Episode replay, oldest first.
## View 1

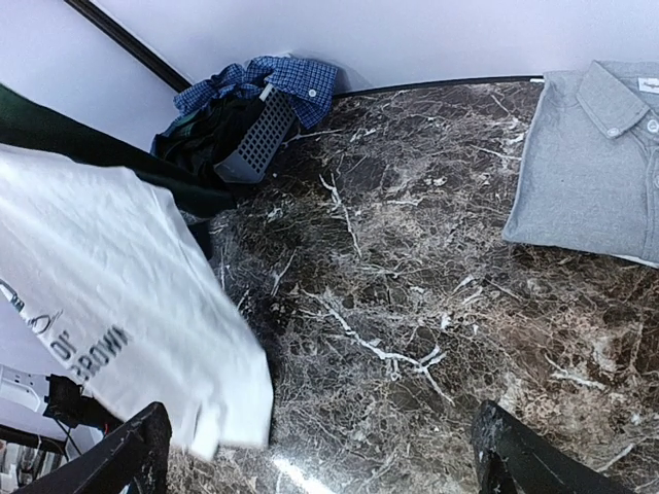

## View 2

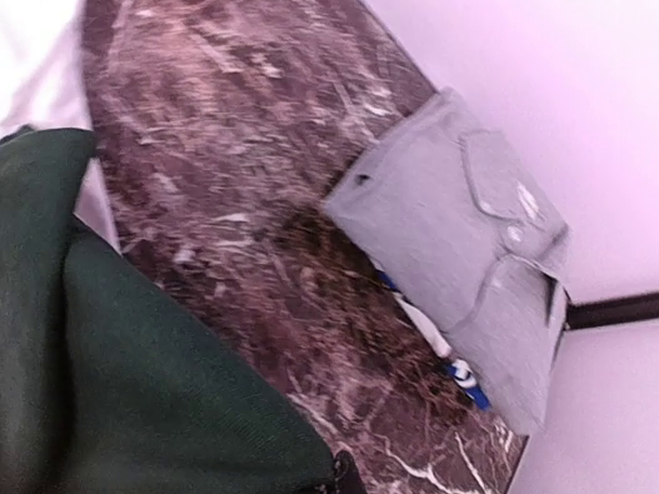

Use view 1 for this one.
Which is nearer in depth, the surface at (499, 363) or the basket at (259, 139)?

surface at (499, 363)

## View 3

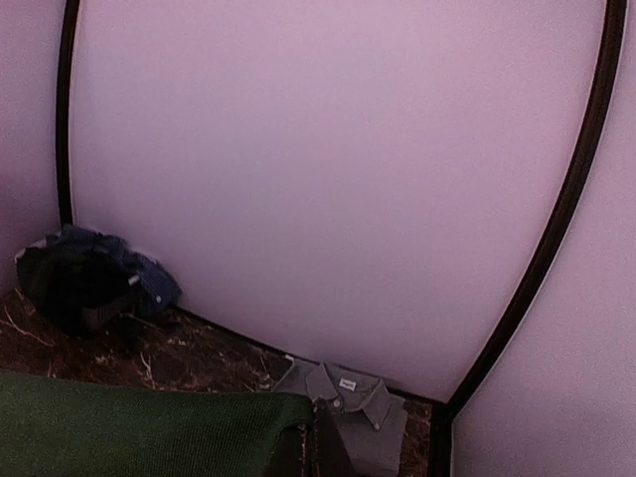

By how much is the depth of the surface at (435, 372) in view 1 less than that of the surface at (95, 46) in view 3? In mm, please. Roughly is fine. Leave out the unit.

348

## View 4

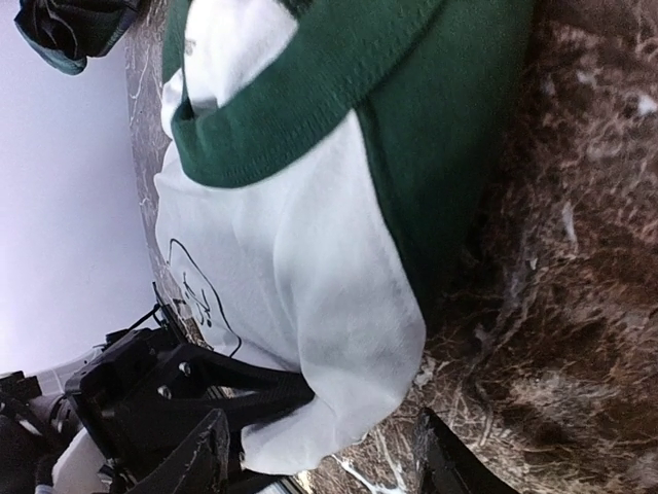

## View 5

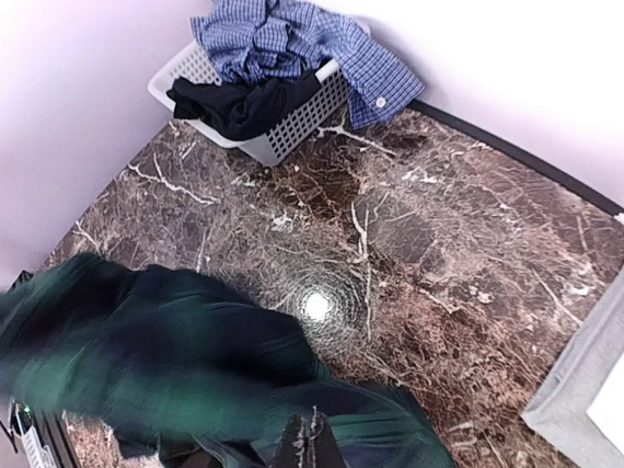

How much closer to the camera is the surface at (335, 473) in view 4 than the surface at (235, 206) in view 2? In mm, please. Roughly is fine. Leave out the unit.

84

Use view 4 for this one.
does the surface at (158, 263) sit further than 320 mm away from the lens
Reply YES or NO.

YES

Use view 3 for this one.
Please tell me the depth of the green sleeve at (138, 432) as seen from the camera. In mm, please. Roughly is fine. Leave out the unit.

118

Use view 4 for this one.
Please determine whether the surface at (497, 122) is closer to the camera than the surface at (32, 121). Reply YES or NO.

YES

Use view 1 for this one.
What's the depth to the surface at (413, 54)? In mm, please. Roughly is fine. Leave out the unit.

458

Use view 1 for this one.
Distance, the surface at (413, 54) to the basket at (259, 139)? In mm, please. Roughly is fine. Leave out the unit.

284

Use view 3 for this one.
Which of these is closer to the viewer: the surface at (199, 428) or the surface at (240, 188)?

surface at (199, 428)

